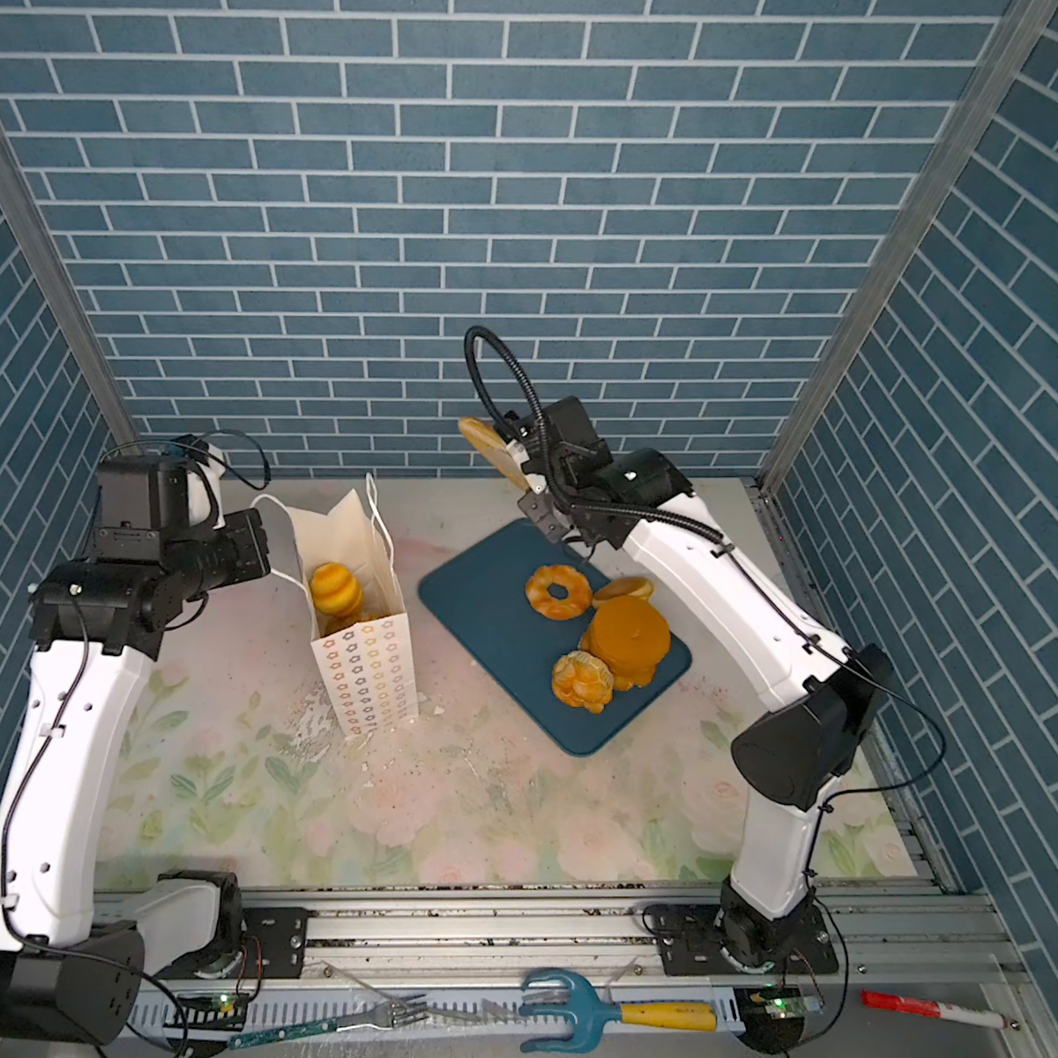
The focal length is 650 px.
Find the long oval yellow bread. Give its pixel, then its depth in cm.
(337, 596), 89.7 cm
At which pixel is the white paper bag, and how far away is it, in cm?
(361, 625), 72.4 cm
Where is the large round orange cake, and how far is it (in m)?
(631, 635), 0.923 m
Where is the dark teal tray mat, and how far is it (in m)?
(481, 592), 1.069 m
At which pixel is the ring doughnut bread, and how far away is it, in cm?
(580, 592), 104.7 cm
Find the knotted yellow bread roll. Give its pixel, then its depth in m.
(582, 679), 0.893 m
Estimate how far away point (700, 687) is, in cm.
97.1
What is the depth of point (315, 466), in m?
1.278
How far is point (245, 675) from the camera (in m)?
0.979
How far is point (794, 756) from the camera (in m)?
0.483
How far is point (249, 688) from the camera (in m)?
0.972
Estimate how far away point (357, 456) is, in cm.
124.6
